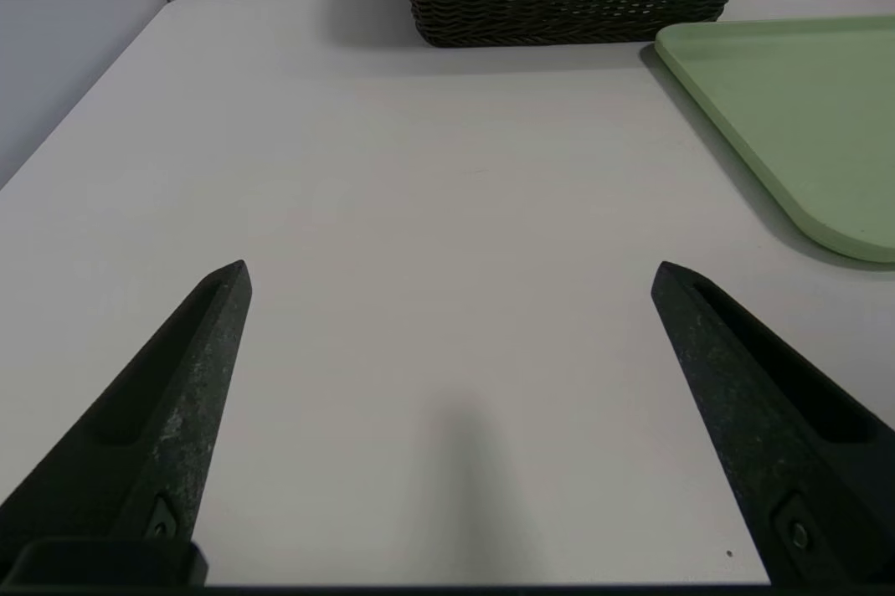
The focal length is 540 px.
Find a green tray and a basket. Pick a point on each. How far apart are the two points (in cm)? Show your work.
Green tray: pixel (820, 90), depth ≈ 34.8 cm
Basket: pixel (462, 19), depth ≈ 40.5 cm
Difference across the image ≈ 23.9 cm
Depth difference = 40.5 - 34.8 = 5.7 cm
Total distance = √(difference across the image² + depth difference²) = √(23.9² + 5.7²) = 24.6 cm
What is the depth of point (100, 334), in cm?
23.7
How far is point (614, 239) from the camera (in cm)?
26.3
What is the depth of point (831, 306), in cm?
22.6
